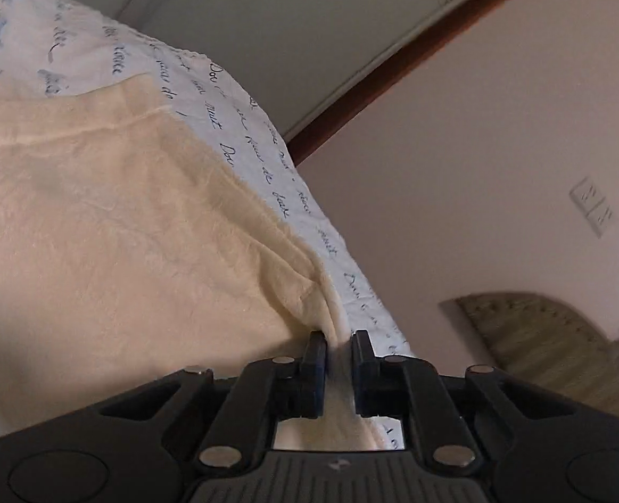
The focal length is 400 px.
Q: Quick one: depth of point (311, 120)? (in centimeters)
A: 139.0 cm
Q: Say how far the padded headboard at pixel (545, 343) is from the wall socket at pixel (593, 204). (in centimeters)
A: 45.5 cm
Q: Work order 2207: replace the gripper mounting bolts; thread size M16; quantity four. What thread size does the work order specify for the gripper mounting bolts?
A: The work order specifies a thread size of M16.
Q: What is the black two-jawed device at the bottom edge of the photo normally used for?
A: Gripping and holding objects
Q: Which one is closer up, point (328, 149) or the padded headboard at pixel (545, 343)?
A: The padded headboard at pixel (545, 343)
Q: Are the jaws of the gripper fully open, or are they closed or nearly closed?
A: Nearly closed
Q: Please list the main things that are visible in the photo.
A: Cream fabric, white fabric with printed script, black gripper, wall, wall plates, brown trim, padded furniture
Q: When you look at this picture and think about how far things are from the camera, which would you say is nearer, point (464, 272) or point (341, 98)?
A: Point (464, 272)
